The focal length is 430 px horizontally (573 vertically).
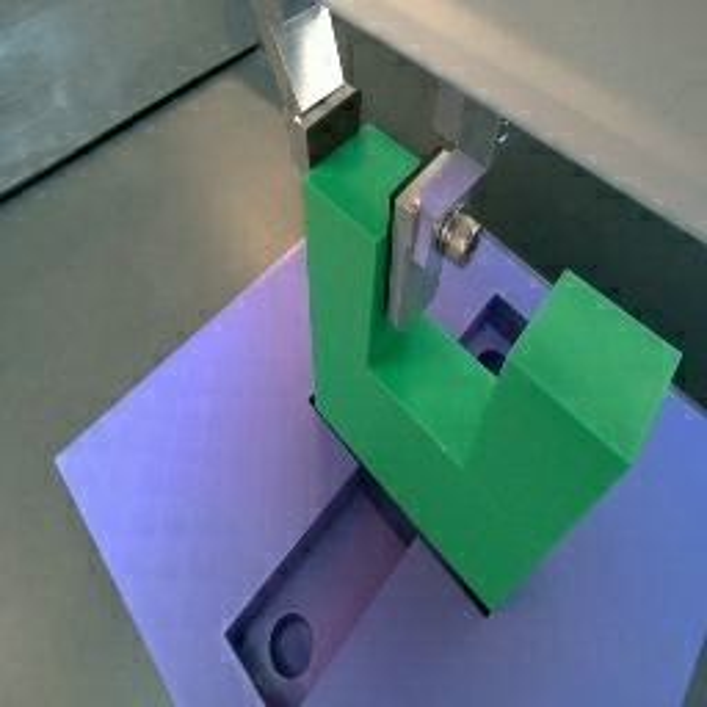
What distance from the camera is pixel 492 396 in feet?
0.372

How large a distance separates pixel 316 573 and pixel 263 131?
0.982ft

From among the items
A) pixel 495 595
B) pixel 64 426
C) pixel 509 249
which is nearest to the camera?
pixel 495 595

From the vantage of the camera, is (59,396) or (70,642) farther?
(59,396)

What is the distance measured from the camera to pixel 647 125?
5.9 cm

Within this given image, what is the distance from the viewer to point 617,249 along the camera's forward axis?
0.910 feet

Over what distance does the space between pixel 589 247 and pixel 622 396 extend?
0.744 ft

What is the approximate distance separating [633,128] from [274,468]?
0.163 metres

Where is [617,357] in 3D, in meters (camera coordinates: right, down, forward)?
(0.065, 0.001, 0.102)

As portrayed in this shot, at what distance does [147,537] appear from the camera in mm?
178

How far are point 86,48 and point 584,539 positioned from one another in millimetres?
450

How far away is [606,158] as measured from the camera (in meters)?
0.064

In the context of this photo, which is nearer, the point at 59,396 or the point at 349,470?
the point at 349,470

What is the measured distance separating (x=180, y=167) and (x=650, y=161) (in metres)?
0.366

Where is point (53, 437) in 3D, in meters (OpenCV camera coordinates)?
(-0.174, 0.038, 0.255)

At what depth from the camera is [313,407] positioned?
206mm

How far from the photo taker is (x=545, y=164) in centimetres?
29.3

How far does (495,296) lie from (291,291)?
113mm

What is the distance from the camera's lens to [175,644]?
0.161 metres

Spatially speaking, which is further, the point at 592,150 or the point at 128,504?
the point at 128,504

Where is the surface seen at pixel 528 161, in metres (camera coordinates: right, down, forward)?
(0.129, -0.101, 0.301)

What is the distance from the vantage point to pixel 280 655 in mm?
185

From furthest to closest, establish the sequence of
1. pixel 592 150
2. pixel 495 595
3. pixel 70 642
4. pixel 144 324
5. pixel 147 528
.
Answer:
pixel 144 324 > pixel 70 642 > pixel 147 528 > pixel 495 595 > pixel 592 150
